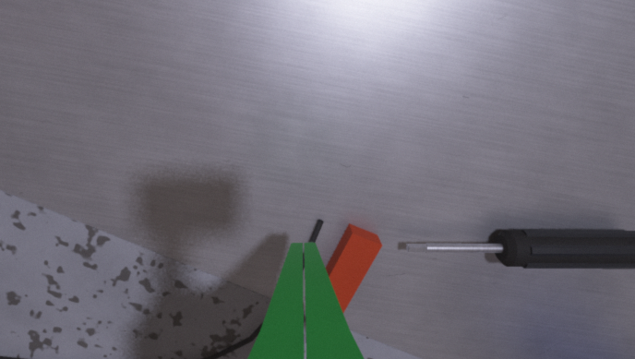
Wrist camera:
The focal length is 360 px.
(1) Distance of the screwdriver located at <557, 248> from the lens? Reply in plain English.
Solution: That's 19.5 centimetres.
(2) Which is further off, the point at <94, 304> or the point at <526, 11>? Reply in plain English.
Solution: Farther: the point at <94, 304>
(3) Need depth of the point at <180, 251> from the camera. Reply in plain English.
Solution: It's roughly 20.5 centimetres from the lens.
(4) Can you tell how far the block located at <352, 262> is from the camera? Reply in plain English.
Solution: 19.9 centimetres from the camera.
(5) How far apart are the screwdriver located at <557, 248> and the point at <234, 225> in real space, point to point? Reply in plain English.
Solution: About 17.1 centimetres, straight-line.
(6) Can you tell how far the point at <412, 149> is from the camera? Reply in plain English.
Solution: Somewhere near 19.4 centimetres.
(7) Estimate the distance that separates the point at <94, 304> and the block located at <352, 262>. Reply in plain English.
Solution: roughly 15.7 centimetres
